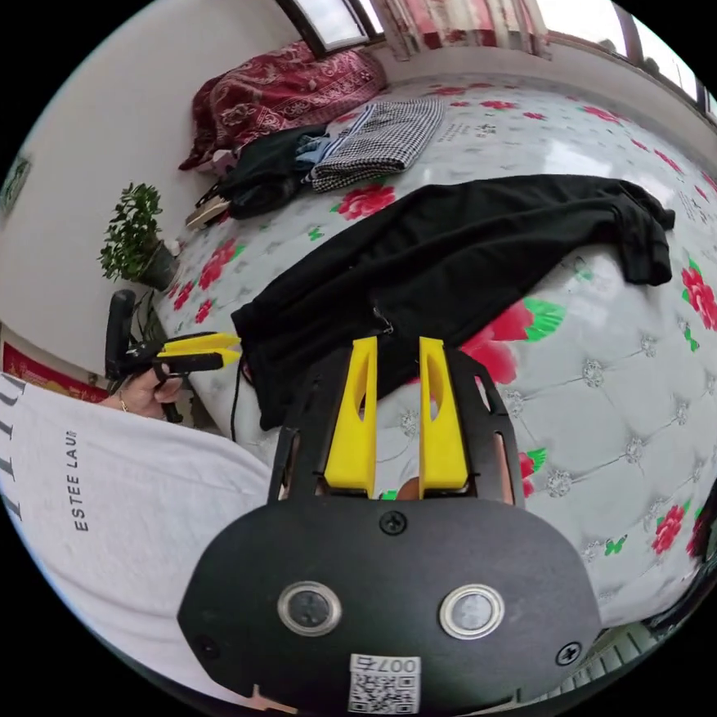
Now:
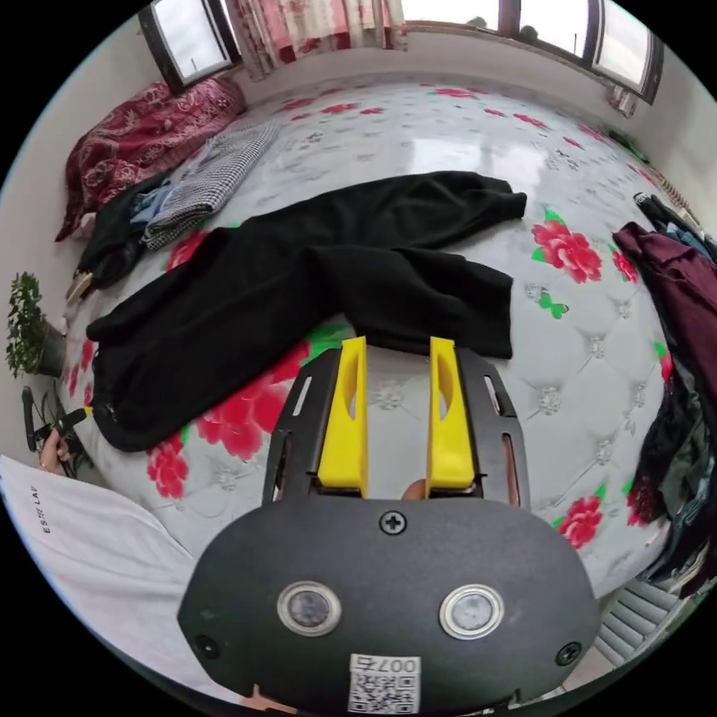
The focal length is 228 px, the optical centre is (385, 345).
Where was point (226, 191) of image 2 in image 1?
[414, 155]
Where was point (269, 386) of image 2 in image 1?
[488, 341]
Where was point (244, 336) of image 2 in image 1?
[465, 290]
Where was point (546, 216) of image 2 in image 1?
[689, 263]
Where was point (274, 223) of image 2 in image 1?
[479, 198]
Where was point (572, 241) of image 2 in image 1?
[705, 291]
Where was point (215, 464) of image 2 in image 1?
[401, 406]
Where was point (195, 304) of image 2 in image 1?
[392, 248]
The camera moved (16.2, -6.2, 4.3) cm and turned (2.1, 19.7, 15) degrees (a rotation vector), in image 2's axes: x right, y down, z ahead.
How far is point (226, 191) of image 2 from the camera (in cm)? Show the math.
Match in image 1: (414, 155)
Lens distortion: too large to triangulate
Depth ≈ 37.0 cm
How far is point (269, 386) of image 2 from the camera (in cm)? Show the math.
Match in image 1: (488, 341)
Lens distortion: too large to triangulate
Depth ≈ 24.5 cm
